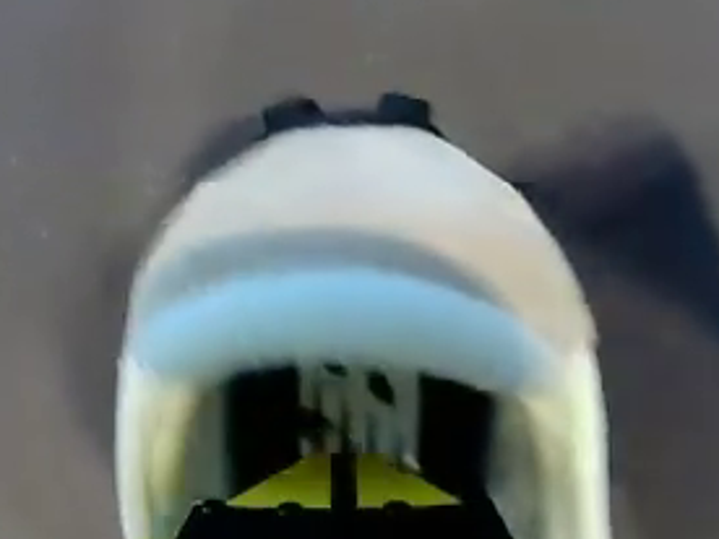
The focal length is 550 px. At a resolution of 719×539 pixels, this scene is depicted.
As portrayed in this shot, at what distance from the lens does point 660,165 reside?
16.0 cm

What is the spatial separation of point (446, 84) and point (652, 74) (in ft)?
0.24

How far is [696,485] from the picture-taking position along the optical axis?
0.554 feet

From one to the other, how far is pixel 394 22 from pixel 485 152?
49 millimetres

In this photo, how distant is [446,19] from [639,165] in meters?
0.08

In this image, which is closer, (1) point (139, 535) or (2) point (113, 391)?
(1) point (139, 535)

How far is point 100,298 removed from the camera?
6.31 inches

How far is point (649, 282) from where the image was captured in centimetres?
16.3

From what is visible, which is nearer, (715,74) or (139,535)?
(139,535)

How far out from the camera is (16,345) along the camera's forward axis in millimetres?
161

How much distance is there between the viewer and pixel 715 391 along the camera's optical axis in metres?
0.17

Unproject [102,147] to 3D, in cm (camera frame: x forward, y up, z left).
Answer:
(15.7, 3.8, 8.1)

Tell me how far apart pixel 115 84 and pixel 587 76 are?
151 millimetres

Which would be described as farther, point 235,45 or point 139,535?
point 235,45

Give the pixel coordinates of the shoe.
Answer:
[352,251]

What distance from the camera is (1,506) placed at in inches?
6.51

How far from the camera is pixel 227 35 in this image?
0.15 meters

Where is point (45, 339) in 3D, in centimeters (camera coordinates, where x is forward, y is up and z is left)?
(16.1, -2.5, 10.4)
